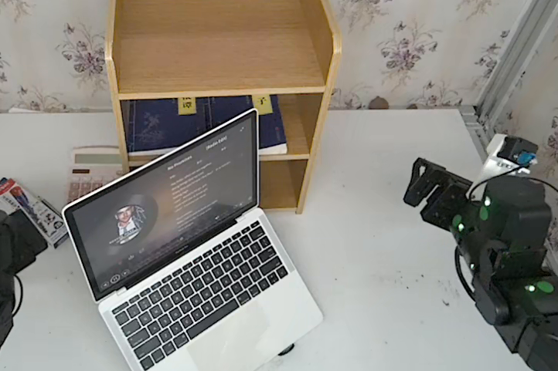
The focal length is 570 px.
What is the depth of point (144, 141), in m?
0.936
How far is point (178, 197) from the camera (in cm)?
78.8
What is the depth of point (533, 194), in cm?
59.5
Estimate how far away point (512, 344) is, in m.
0.571
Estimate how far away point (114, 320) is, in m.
0.814
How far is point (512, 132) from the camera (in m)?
1.205
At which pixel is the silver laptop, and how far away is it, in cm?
(179, 254), 86.4 cm
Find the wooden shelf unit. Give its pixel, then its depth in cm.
(256, 24), 91.5 cm
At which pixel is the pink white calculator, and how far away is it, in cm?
(90, 166), 109.8 cm
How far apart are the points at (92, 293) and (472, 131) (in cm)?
89.4
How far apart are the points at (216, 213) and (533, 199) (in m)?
0.429
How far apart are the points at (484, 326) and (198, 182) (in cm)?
38.9
